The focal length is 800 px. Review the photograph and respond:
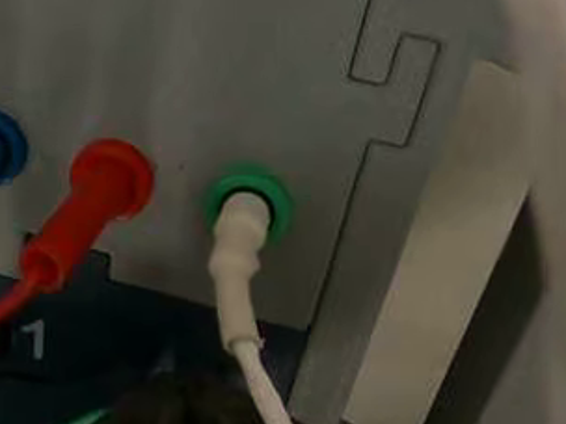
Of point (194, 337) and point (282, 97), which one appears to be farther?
point (194, 337)

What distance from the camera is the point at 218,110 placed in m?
0.125

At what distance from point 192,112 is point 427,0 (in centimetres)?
3.8

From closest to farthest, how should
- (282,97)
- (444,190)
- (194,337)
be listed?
(282,97) < (194,337) < (444,190)

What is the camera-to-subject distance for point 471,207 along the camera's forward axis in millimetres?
219

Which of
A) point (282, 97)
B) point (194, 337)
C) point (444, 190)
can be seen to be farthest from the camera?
point (444, 190)

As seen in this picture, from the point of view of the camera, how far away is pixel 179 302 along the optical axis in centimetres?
14.2

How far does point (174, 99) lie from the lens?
0.125 m

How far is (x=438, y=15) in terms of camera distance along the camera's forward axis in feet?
0.379

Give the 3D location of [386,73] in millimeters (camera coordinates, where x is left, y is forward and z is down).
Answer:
(-14, 120, -20)

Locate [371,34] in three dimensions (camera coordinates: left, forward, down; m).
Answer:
(-0.012, 0.117, -0.025)

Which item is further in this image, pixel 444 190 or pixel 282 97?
pixel 444 190

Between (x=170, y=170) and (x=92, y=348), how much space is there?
0.043 meters

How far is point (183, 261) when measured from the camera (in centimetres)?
13.8

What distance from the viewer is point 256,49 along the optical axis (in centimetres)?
12.0

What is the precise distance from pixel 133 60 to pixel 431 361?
6.04 inches

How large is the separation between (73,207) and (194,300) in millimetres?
36

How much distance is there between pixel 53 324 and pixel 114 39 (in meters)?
0.059

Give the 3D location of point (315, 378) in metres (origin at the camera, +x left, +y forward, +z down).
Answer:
(-0.005, 0.147, 0.031)

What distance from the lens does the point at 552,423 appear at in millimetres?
142

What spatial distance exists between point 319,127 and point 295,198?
1.3 centimetres

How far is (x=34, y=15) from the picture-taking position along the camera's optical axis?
12.1 centimetres
